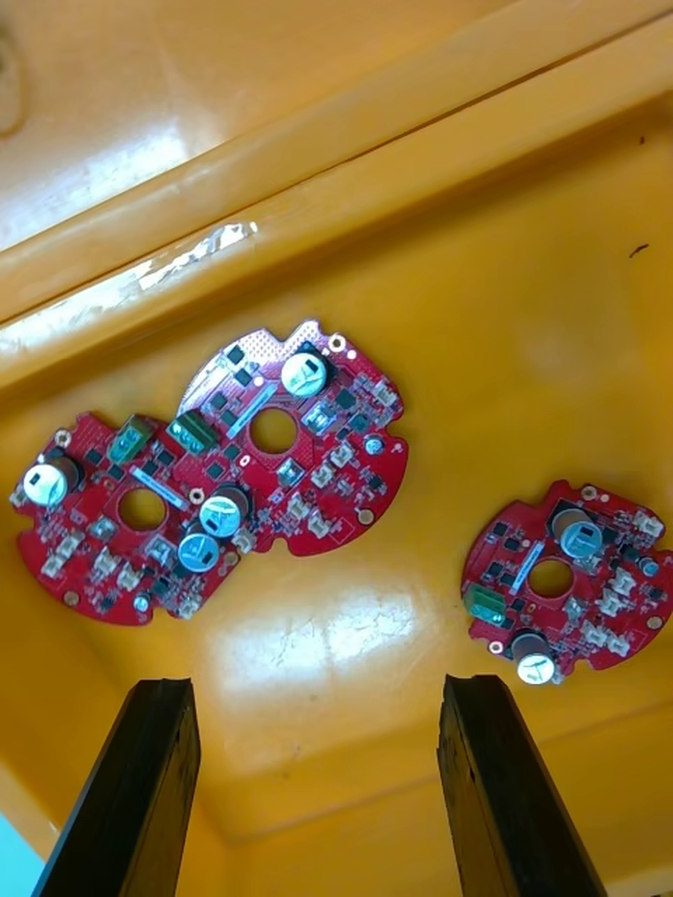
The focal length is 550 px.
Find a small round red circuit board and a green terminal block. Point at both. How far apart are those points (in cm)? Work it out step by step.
Small round red circuit board: at (216, 494), depth ≈ 21.8 cm
Green terminal block: at (189, 430), depth ≈ 20.8 cm
Gap across the image ≈ 2.6 cm
Depth gap = 21.8 - 20.8 = 1.0 cm
Straight-line distance = √(gap across the image² + depth gap²) = √(2.6² + 1.0²) = 2.8 cm
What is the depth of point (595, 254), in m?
0.204
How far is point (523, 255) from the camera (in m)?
0.204
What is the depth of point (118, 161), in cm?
19.2
